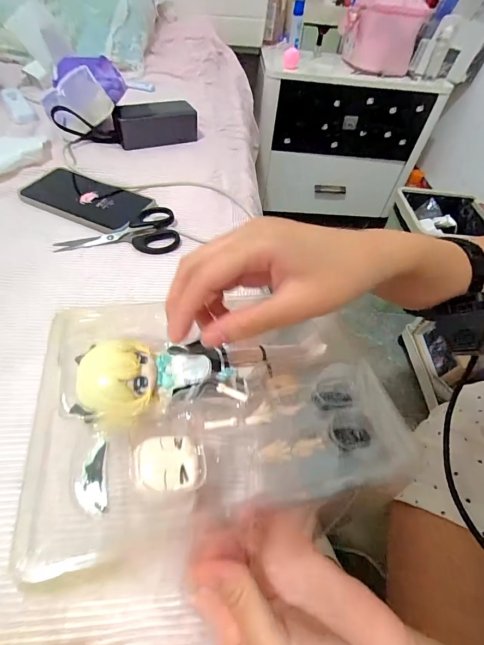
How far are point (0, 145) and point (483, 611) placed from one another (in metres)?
0.74

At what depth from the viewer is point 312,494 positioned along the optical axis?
221mm

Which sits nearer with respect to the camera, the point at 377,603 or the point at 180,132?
the point at 377,603

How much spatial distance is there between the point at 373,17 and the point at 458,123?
39.0 cm

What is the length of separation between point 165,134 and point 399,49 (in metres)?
0.75

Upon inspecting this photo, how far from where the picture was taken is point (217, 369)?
0.685 ft

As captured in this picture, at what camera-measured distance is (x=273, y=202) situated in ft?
3.61

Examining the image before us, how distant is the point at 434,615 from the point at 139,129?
64.9cm

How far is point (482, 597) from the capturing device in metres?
0.21

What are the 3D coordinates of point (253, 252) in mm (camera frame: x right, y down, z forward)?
(6, -36, 163)

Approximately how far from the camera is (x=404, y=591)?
22.2cm

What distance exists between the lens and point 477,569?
0.750 feet

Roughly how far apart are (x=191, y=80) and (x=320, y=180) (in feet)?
1.68

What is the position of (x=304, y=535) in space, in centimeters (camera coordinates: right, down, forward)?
(4.0, 13.7, 20.1)

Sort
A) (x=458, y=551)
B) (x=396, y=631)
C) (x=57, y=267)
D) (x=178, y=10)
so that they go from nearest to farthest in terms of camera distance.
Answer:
1. (x=396, y=631)
2. (x=458, y=551)
3. (x=57, y=267)
4. (x=178, y=10)

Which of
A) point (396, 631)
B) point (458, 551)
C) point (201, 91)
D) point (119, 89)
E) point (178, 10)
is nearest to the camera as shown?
point (396, 631)

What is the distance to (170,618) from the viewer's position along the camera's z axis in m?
0.17

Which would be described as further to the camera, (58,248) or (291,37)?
(291,37)

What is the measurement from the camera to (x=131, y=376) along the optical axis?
0.612 ft

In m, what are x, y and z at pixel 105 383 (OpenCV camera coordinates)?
(-0.079, 0.035, 0.182)

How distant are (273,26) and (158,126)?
2.587 feet

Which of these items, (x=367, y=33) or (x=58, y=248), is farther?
(x=367, y=33)

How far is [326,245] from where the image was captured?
0.16 metres
